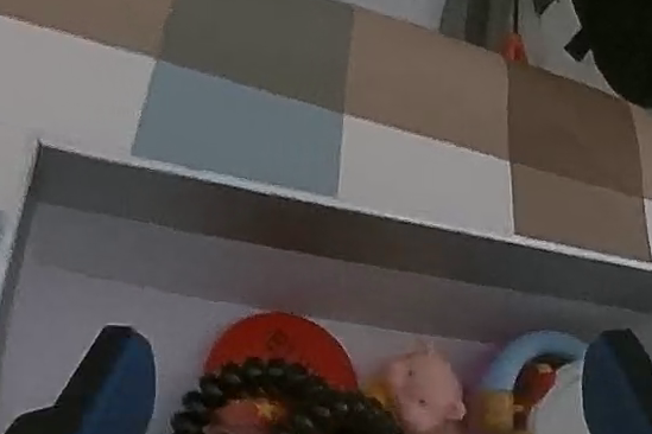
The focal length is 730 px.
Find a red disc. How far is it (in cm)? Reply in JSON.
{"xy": [290, 338], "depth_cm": 18.6}
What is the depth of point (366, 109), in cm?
24.5
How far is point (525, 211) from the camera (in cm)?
25.1
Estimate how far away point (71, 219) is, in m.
0.152
